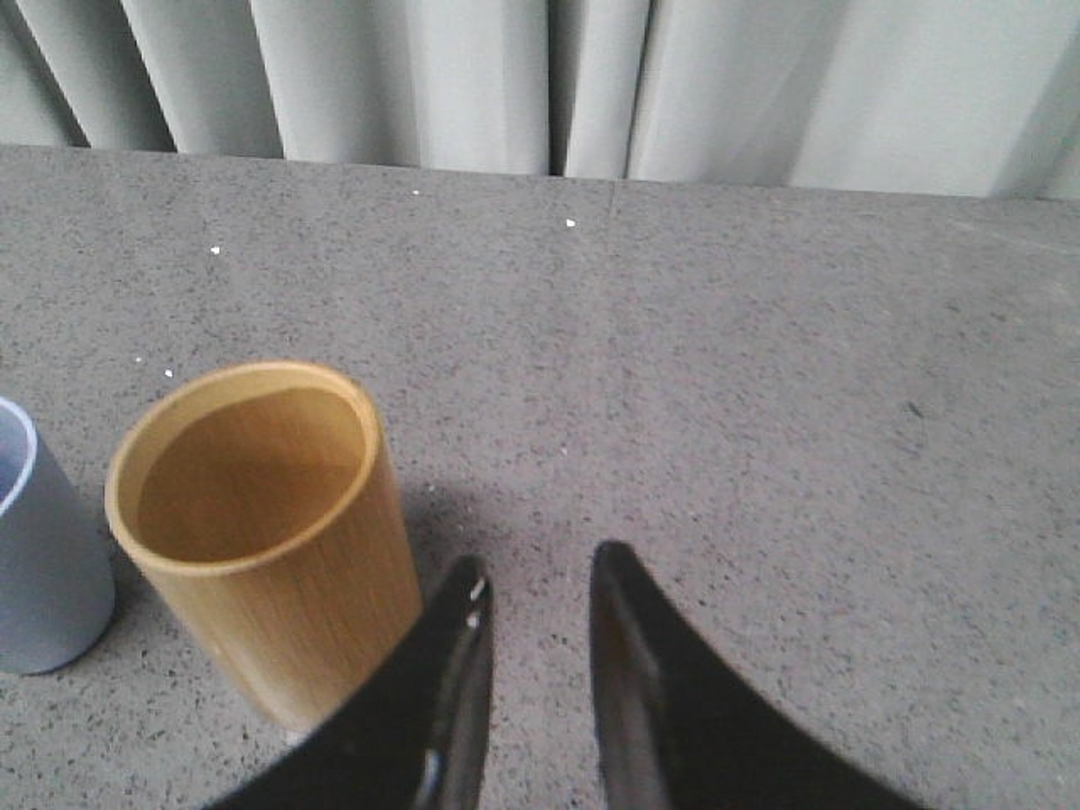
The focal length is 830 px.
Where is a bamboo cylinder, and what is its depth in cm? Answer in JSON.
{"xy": [269, 523], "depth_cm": 31.5}
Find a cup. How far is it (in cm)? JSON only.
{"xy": [43, 550], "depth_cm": 29.3}
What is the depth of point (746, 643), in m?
0.346
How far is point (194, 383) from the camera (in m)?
0.272
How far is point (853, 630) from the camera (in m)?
0.350
